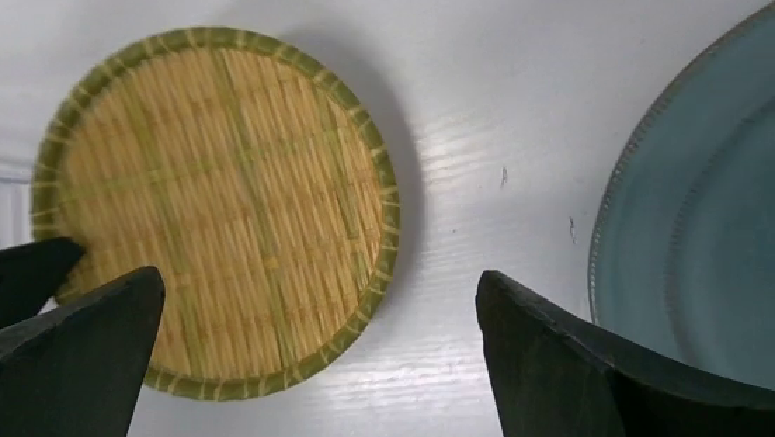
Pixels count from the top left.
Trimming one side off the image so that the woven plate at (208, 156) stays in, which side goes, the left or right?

right

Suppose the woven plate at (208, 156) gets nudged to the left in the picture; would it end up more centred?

no

